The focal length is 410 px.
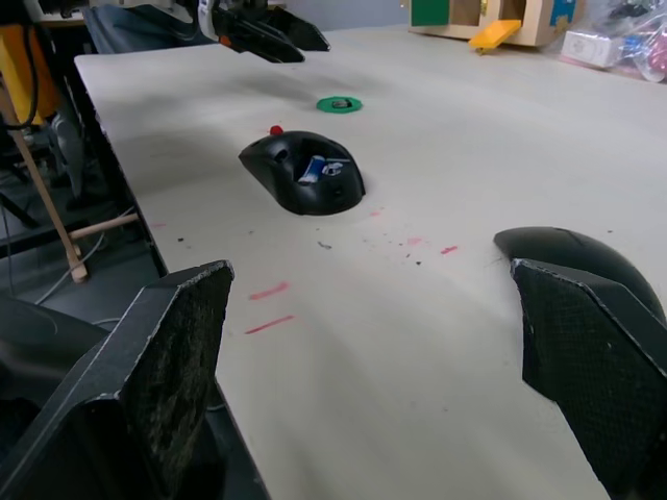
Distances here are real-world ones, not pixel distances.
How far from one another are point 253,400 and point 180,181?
20.2 centimetres

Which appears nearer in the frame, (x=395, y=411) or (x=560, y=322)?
(x=560, y=322)

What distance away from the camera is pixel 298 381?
162mm

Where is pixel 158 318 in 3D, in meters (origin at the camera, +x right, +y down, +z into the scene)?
(-0.028, 0.012, 0.066)

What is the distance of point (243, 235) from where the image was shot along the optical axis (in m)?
0.250

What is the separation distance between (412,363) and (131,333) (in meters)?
0.127

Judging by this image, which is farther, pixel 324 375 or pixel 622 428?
pixel 324 375

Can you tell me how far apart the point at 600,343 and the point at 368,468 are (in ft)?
0.301

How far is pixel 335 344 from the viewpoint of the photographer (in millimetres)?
178

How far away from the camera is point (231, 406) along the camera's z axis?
0.504 feet

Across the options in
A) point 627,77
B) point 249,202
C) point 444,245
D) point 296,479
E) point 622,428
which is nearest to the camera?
point 622,428

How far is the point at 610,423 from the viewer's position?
6.8 cm

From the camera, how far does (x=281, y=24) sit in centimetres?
41.2

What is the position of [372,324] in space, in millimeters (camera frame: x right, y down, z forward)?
(17, 36, 187)

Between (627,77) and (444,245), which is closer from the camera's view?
(444,245)

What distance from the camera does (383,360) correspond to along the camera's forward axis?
16.9 centimetres

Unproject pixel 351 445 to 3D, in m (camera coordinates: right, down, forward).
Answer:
(0.006, 0.069, 0.140)

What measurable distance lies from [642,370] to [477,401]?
0.326 feet

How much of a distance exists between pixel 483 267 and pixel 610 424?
0.151 metres

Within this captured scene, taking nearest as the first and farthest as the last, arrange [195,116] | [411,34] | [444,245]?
[444,245] < [195,116] < [411,34]

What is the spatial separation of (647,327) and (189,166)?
12.55 inches

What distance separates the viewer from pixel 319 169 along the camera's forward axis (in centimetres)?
26.2

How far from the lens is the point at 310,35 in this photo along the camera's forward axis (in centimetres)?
43.0
